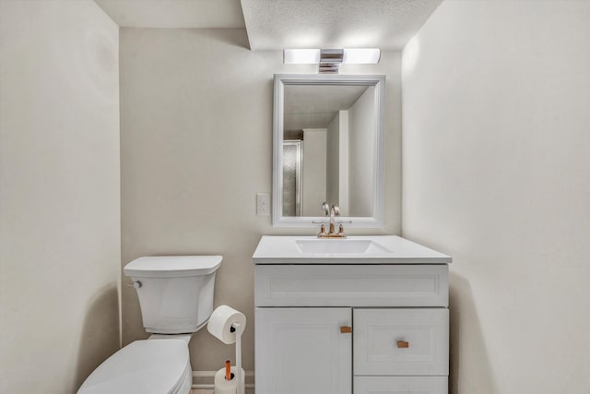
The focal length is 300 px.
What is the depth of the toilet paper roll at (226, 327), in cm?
135.4
